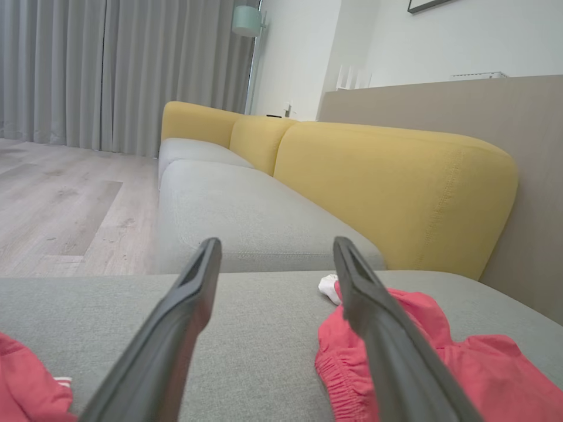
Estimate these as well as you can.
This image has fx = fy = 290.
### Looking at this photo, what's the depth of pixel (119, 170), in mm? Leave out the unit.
2374

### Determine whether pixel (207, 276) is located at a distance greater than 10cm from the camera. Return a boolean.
false

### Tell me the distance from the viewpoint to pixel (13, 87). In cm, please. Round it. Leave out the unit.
262

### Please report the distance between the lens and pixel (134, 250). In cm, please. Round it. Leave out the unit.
116

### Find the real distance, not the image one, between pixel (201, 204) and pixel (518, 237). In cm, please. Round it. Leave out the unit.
90

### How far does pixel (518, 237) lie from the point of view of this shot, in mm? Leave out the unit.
807

